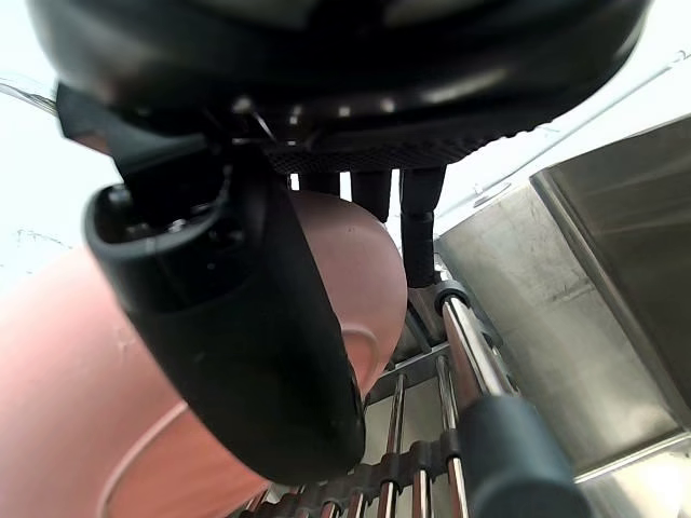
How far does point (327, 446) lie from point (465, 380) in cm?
3.8

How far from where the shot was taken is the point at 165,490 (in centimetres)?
7.4

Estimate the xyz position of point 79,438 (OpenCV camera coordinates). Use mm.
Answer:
(-51, 33, 61)

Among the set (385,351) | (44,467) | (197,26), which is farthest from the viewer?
(385,351)

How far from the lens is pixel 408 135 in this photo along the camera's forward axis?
0.061m

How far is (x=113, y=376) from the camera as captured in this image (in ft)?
0.205

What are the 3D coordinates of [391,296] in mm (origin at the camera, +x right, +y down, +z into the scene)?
(15, 12, 117)

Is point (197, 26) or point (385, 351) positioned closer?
point (197, 26)

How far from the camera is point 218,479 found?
0.079 metres

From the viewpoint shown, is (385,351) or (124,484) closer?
(124,484)

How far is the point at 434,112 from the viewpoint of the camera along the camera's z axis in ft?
0.180

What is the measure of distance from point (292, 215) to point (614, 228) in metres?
0.194

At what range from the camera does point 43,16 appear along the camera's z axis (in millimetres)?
41

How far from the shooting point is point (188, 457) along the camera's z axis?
7.1cm

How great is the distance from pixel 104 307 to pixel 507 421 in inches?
3.23

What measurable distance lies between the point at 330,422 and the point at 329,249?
0.045 metres

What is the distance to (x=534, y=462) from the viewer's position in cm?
5.4

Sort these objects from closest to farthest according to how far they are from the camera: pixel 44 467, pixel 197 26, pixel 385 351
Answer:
pixel 197 26 < pixel 44 467 < pixel 385 351

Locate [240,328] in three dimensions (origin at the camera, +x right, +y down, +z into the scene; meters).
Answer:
(-0.018, 0.011, 0.053)

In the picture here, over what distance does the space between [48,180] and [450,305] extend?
58.5 cm

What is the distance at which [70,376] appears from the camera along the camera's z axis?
2.42 inches

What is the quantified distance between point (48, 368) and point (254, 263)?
0.155 ft

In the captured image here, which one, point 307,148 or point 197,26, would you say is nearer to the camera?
point 197,26
